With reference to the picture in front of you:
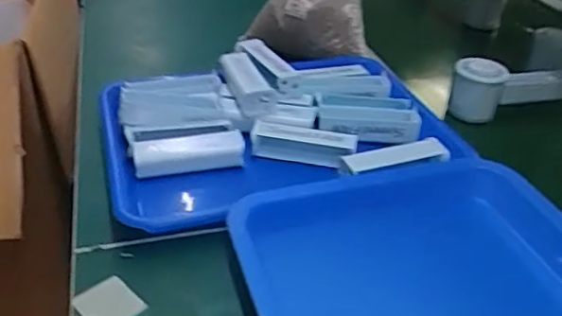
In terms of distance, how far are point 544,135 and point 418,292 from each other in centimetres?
33.2

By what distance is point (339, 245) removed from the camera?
481 millimetres

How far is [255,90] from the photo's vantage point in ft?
1.92

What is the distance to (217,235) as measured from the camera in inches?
18.69

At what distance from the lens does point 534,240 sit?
0.46 m

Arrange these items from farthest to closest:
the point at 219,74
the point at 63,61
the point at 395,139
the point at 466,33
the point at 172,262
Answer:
the point at 466,33 > the point at 63,61 > the point at 219,74 > the point at 395,139 > the point at 172,262

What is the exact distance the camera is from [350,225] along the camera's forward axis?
480mm

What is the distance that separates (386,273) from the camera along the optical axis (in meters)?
0.48

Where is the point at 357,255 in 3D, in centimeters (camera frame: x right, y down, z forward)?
(6.5, 8.3, 48.4)

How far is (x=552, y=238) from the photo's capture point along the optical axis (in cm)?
45.9

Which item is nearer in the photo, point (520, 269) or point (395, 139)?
point (520, 269)

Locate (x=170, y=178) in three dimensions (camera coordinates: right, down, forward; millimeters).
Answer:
(-105, 19, 539)

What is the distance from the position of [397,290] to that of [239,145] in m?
0.20

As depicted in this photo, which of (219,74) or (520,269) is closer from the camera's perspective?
(520,269)

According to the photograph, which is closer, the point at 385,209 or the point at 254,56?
the point at 385,209

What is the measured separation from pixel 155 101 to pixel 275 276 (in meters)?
0.22

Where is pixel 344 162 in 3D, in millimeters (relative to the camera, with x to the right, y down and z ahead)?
(60, 4, 535)

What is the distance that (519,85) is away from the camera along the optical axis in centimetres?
67.2

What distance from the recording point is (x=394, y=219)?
0.48 metres

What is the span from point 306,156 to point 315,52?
232 millimetres

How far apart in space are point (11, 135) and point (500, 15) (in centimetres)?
76.8

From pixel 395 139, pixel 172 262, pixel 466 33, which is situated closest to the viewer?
pixel 172 262

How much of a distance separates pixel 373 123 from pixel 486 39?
46.7 cm
